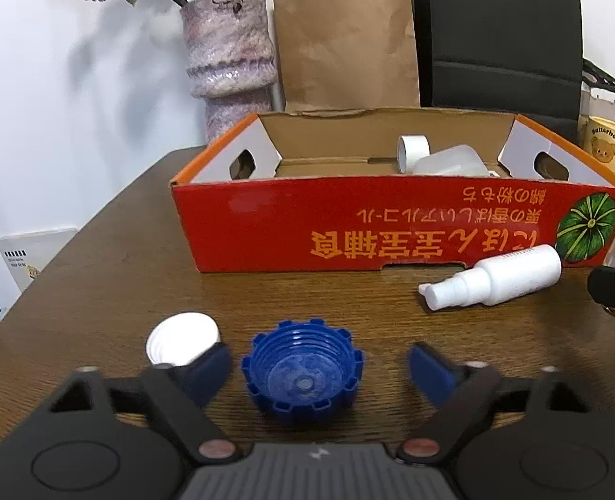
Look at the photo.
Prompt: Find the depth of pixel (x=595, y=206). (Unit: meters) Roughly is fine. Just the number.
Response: 0.18

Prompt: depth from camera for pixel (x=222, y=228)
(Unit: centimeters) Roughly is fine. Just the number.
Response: 22

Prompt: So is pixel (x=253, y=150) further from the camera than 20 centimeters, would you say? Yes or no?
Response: yes

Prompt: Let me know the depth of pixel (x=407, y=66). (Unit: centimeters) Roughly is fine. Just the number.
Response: 44

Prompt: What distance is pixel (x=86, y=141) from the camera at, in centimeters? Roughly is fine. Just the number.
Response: 62

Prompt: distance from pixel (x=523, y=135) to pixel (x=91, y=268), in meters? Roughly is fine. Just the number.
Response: 0.48

